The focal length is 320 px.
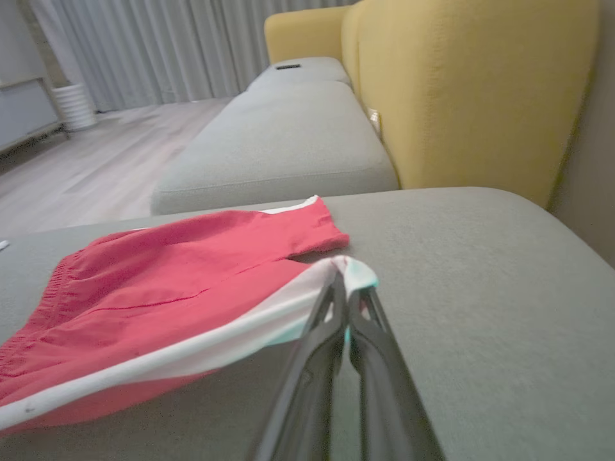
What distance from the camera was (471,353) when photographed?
0.763 feet

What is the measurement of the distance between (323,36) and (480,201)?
2675 millimetres

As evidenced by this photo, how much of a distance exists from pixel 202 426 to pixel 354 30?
72.76 inches

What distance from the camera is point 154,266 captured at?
348 mm

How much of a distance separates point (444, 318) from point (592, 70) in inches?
23.00

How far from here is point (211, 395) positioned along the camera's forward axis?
0.790 feet

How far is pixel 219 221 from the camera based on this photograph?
1.299 feet

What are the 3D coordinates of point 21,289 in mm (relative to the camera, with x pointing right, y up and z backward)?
(-339, -70, -398)

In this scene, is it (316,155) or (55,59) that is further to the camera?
(55,59)

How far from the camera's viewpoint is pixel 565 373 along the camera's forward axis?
0.21 m

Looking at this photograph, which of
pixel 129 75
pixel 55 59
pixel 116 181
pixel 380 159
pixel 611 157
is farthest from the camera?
pixel 129 75

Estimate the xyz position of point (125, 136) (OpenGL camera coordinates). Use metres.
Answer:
(-1.456, 0.752, -2.765)

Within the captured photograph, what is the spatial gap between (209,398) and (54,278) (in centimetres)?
21.2

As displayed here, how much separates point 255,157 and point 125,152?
6.549 feet

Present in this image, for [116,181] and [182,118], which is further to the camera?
[182,118]

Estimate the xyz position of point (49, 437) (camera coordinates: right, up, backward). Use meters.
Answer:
(-0.192, -0.154, -0.235)

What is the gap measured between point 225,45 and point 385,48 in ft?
10.68

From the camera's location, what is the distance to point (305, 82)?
1.52m

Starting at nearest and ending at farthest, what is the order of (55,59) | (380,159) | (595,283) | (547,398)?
(547,398) → (595,283) → (380,159) → (55,59)

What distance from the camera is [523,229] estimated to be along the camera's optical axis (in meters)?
0.37

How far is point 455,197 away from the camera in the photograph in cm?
45.9

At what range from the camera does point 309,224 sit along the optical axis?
1.285 feet
